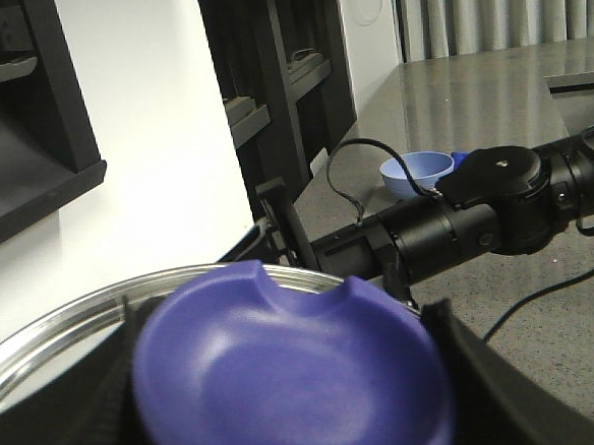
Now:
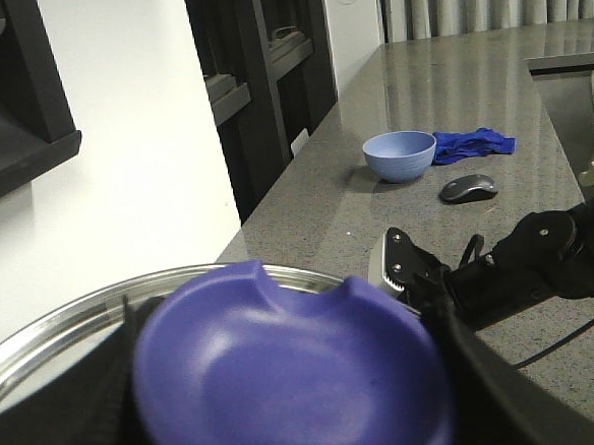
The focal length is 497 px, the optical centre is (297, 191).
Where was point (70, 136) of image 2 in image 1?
[96, 166]
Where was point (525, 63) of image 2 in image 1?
[545, 81]
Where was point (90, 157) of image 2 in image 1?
[114, 185]
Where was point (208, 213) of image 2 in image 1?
[227, 236]
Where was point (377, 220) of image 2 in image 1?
hidden
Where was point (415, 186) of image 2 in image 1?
hidden
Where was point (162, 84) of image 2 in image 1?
[183, 112]
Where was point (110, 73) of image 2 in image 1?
[134, 103]
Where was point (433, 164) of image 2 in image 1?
hidden
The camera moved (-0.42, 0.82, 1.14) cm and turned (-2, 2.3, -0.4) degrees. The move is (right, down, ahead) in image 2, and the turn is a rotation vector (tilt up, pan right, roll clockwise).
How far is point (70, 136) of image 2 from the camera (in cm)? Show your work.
Same point in image 1: (96, 166)
Lens distortion: small
Corrected for the turn = (96, 166) rotated by (2, -2.3, 0.4) degrees = (72, 146)
Disparity in y = 146 - 136 = 10 px
Pixels from centre = 146 - 191 = -45 px
Depth = (focal length * move down - pixels from centre * move ahead) / disparity = (497 * 0.82 - (-45) * 1.14) / 10 = (407.54 - (-51.3)) / 10 = 458.84 / 10 = 45.9 cm
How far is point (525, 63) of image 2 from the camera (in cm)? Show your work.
Same point in image 1: (545, 81)
Lens distortion: small
Corrected for the turn = (545, 81) rotated by (2, -2.3, 0.4) degrees = (523, 67)
Disparity in y = 67 - 63 = 4 px, too small to triangulate
Depth: about 168.0 cm
